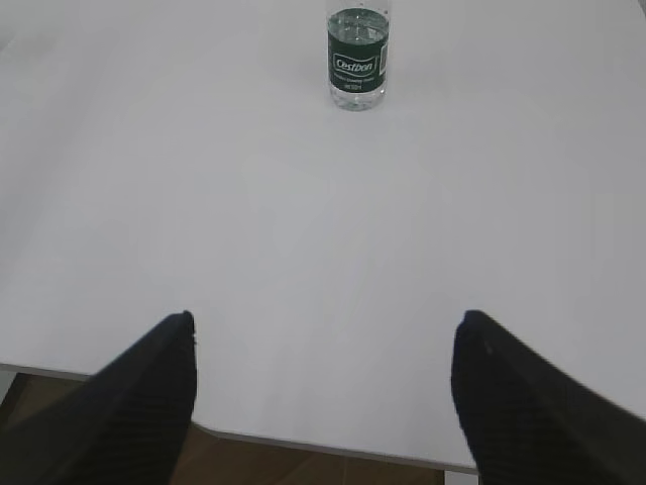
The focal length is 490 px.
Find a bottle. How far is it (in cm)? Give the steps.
Location: (357, 24)
Edge pixels: (328, 55), (386, 55)
Apparent size = 386 - 328 = 58 px
Physical size ≈ 5.5 cm
Distance = focal length * physical size / apparent size = 490 * 5.5 / 58 = 46.5 cm
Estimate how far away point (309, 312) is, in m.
0.373
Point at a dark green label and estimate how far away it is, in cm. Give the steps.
Location: (357, 66)
Edge pixels: (328, 62), (385, 64)
Apparent size = sqrt((385 - 328)^2 + (64 - 62)^2) = 57 px
Physical size ≈ 5.5 cm
Distance = focal length * physical size / apparent size = 490 * 5.5 / 57 = 47.3 cm
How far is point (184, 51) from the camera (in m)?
0.580
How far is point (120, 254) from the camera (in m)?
0.409
